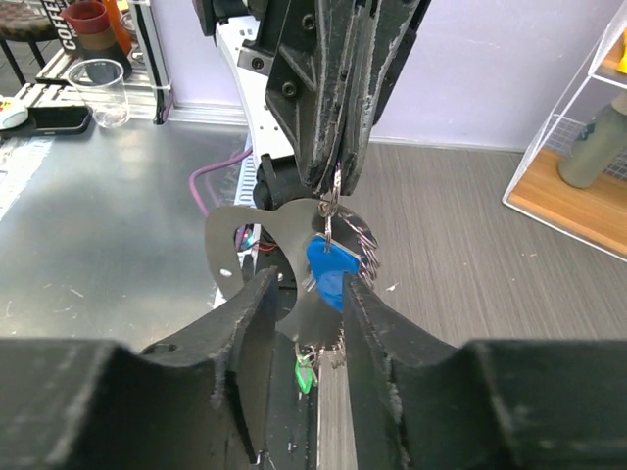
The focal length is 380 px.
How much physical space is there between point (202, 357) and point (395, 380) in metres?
0.032

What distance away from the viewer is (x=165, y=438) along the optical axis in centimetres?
5.0

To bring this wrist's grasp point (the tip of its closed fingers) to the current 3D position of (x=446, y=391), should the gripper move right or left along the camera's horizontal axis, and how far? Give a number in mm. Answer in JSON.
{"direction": "right", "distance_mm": 18}

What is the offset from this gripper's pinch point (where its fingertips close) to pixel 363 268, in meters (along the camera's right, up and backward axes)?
(0.022, 0.004, -0.005)

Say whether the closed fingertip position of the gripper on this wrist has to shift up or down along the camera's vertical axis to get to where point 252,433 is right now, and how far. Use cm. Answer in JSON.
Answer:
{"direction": "down", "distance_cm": 3.3}

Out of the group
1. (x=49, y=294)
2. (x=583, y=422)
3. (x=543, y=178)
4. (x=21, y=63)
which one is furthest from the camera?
(x=21, y=63)

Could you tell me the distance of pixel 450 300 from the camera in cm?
53.3

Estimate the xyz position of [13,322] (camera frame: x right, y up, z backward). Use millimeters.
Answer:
(-367, -107, -462)

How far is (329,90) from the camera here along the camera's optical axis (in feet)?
0.436

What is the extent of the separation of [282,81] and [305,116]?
0.030 meters

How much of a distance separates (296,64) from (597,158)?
67.6cm

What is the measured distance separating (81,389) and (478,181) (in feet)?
2.417

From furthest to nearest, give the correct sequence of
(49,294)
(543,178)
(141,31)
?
(543,178) → (141,31) → (49,294)

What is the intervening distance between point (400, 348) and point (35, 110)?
0.846m

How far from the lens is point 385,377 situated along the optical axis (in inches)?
2.49

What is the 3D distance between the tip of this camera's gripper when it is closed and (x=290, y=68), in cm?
9.7

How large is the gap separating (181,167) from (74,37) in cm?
37.7

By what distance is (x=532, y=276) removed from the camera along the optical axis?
0.568 m

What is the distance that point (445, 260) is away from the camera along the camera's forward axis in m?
0.573

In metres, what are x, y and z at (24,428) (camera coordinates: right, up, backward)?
(-0.023, -0.015, -0.030)

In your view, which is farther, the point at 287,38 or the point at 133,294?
the point at 133,294

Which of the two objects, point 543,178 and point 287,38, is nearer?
point 287,38

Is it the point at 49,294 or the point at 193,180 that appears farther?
the point at 193,180

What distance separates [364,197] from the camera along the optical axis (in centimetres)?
64.4

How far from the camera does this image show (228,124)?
28.69 inches

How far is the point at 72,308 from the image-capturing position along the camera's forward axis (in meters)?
0.478

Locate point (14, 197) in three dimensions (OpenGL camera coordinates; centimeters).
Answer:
(-46.0, 5.7, -58.0)
